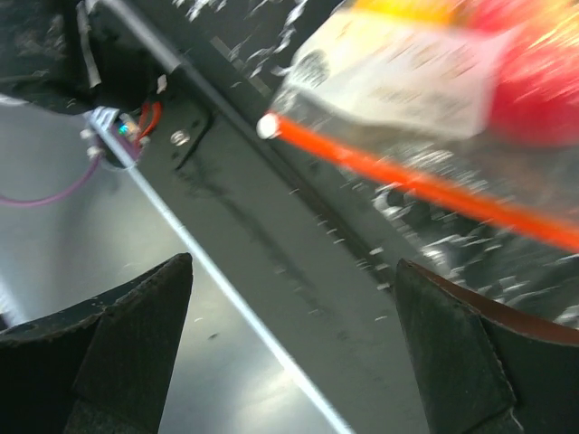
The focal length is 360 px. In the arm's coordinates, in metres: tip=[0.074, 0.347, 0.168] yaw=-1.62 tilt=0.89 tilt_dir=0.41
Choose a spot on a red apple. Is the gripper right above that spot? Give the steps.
Red apple: at (536, 106)
Where the gripper would land: (383, 227)
Offset right in the picture ≈ 0.088 m
Offset up in the picture ≈ 0.062 m
Picture right, in the arm's axes = (cos(yaw), sin(yaw)) = (cos(-1.62), sin(-1.62)) = (-0.049, -0.999)
Picture up, in the arm's axes = (-sin(yaw), cos(yaw)) = (0.999, -0.049)
Move = offset right × picture right + offset up × picture up = 0.088 × (-0.049, -0.999) + 0.062 × (0.999, -0.049) = (0.058, -0.091) m
Target = tip + move = (0.074, 0.347) + (0.058, -0.091) = (0.132, 0.256) m
Length of the move = √(0.058² + (-0.091)²) = 0.108 m
Lined up (within 0.02 m)? 0.108 ≥ 0.02, so no
